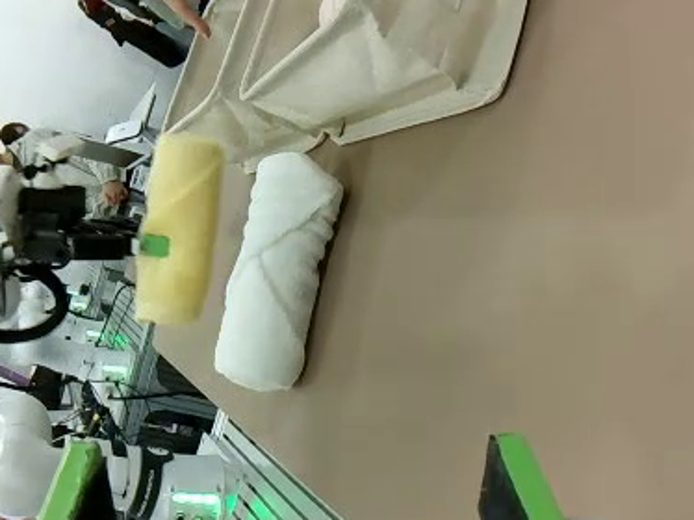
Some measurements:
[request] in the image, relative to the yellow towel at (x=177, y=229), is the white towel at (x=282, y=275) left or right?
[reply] right
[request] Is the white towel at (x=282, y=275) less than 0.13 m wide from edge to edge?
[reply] yes
